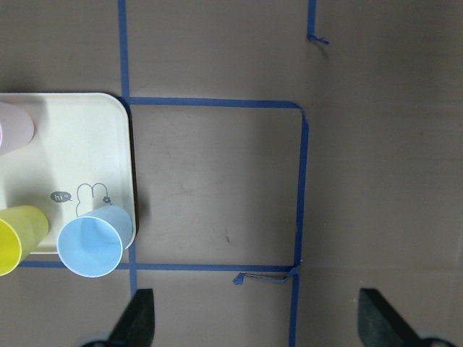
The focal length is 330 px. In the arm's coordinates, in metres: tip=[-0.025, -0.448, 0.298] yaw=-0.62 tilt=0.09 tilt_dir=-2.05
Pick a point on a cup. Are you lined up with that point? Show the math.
Cup: pixel (92, 242)
Where the gripper would land: (239, 174)
Gap right in the picture ≈ -0.199 m
Gap up in the picture ≈ -0.087 m
Picture right, in the arm's axes = (cos(yaw), sin(yaw)) = (cos(-0.62), sin(-0.62)) = (0.814, -0.581)
Picture up, in the arm's axes = (-sin(yaw), cos(yaw)) = (0.581, 0.814)
Move = gap right · picture right + gap up · picture up = -0.199 · (0.814, -0.581) + (-0.087) · (0.581, 0.814) = (-0.213, 0.045) m
New position = tip + move = (-0.025, -0.448) + (-0.213, 0.045) = (-0.238, -0.403) m
Distance to move = √((-0.213)² + 0.045²) = 0.218 m
Lined up (within 0.02 m)? 0.218 ≥ 0.02, so no
